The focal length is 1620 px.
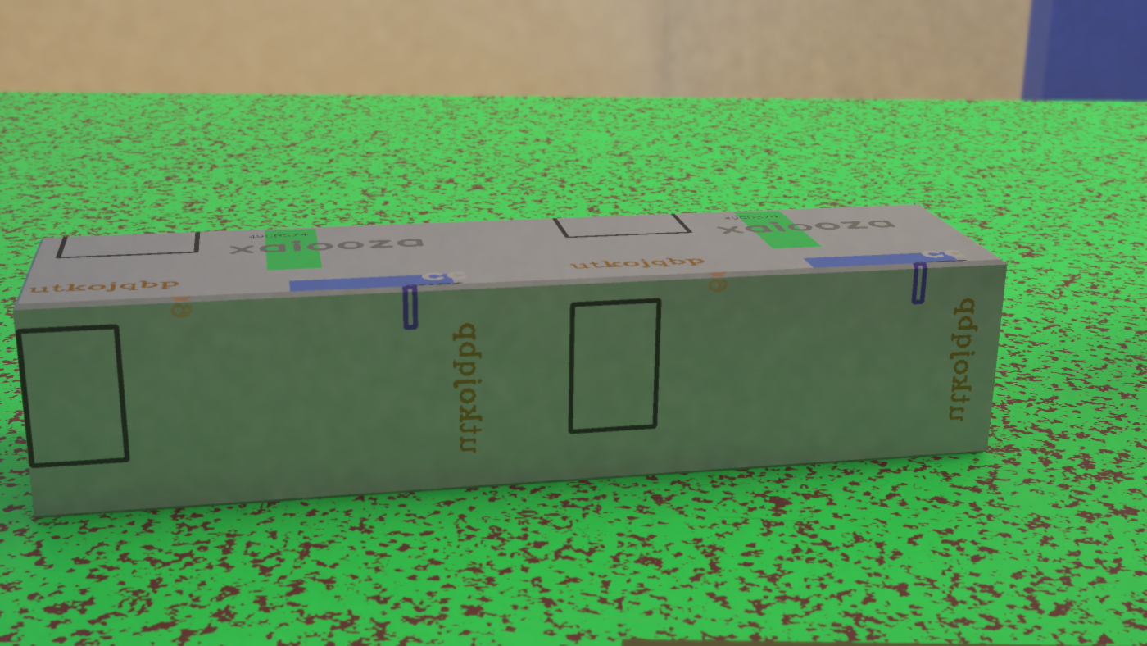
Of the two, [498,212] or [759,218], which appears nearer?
[759,218]

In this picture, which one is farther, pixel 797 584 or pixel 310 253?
pixel 310 253

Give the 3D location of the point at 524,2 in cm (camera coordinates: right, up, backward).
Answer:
(-12.8, 83.9, -425.3)

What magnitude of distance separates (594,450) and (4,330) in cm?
15.6

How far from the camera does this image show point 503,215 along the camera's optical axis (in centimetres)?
47.5

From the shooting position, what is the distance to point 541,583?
0.863 feet

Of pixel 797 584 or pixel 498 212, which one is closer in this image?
pixel 797 584

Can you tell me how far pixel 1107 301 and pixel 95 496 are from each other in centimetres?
25.3

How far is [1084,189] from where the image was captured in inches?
20.24

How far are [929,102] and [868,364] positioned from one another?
0.363 meters

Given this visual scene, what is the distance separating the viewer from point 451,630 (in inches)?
9.79

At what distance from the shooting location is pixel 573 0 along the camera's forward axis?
4.353 metres

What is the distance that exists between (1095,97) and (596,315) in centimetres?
221.7

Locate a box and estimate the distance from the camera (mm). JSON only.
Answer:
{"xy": [497, 353], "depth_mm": 288}

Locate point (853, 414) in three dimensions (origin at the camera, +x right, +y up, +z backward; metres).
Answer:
(0.053, -0.017, -0.306)

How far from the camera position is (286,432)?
11.24 inches

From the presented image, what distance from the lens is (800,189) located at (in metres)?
0.509

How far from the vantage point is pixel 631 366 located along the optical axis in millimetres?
294
